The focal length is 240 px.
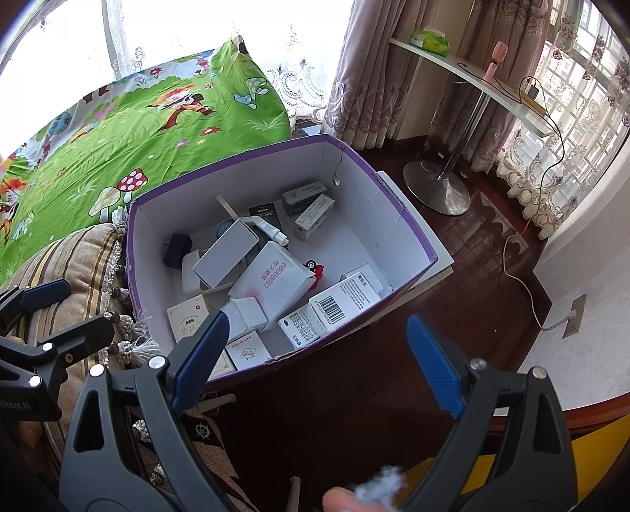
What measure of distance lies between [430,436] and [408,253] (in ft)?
2.661

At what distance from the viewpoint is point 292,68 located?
0.841 m

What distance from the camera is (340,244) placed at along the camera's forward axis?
0.371 metres

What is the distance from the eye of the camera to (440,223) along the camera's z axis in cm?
110.8

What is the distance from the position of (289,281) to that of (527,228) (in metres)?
1.579

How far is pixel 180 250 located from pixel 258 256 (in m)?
0.133

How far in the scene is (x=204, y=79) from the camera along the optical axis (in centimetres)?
48.5

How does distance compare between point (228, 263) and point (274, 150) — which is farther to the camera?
point (274, 150)

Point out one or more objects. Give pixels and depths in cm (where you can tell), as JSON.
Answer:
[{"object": "open box", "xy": [394, 205], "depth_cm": 28.2}, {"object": "numbered carton", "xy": [276, 278], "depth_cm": 26.7}, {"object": "bed", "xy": [158, 118], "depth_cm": 37.0}, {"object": "barcode carton", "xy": [347, 301], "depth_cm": 24.1}, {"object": "striped cushion", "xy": [79, 260]}]

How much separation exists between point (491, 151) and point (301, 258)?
1444mm

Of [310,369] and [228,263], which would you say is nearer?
[228,263]

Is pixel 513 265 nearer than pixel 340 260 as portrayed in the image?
No

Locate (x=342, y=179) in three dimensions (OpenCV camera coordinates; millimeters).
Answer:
(36, -100, 365)

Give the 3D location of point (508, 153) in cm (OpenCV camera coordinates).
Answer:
(116.1, -56.2, 107.2)

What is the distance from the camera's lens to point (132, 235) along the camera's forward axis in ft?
0.734

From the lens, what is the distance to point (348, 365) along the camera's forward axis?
0.749 m

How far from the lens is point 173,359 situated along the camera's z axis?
6.8cm

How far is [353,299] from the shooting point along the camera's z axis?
0.799 ft
